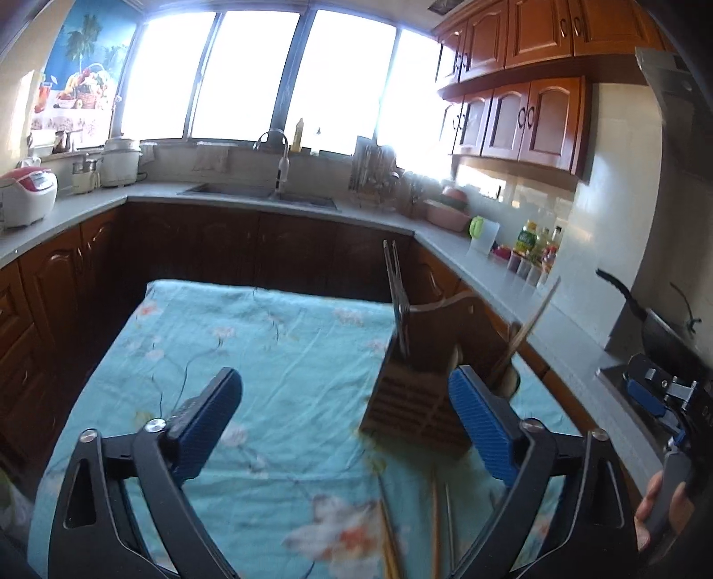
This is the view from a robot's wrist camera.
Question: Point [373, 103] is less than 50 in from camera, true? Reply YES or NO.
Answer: NO.

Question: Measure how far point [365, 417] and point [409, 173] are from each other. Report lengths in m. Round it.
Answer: I'd say 1.55 m.

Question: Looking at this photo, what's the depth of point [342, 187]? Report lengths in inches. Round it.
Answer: 64 in or so.

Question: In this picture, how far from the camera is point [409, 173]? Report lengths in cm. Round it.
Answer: The depth is 153 cm.

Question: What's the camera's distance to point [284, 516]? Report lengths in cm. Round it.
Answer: The camera is 19 cm from point [284, 516].

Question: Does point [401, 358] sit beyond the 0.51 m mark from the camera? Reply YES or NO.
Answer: NO.

